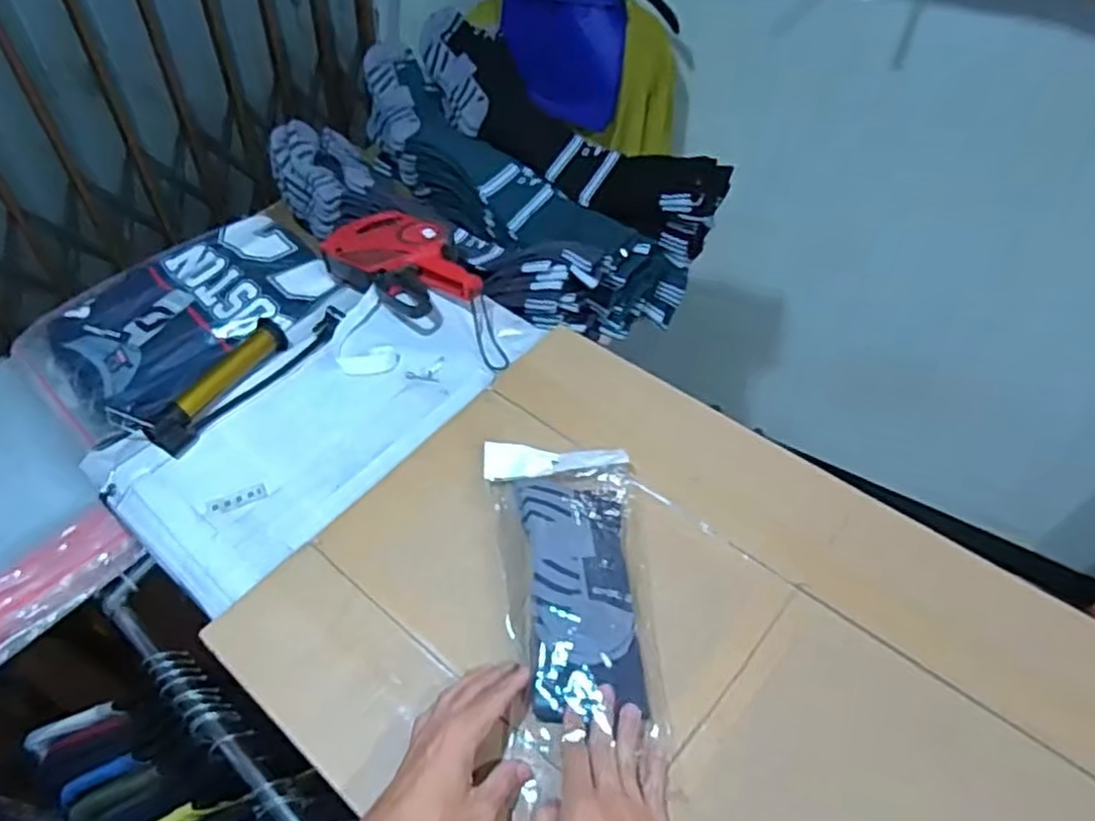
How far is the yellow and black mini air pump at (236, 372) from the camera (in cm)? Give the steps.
Edge pixels: (158, 446), (334, 306)
True span ≈ 25.1 cm
Span in pixels = √((334 − 158)² + (446 − 306)²) = 225 px
Focal length ≈ 730 px
Distance from the camera = focal length × true span ÷ span in pixels = 730 × 25.1 ÷ 225 = 81.4 cm
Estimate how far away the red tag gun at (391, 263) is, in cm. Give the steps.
Edge pixels: (323, 240), (482, 291)
True span ≈ 20.5 cm
Span in pixels = √((482 − 323)² + (291 − 240)²) = 167 px
Distance from the camera = focal length × true span ÷ span in pixels = 730 × 20.5 ÷ 167 = 89.6 cm
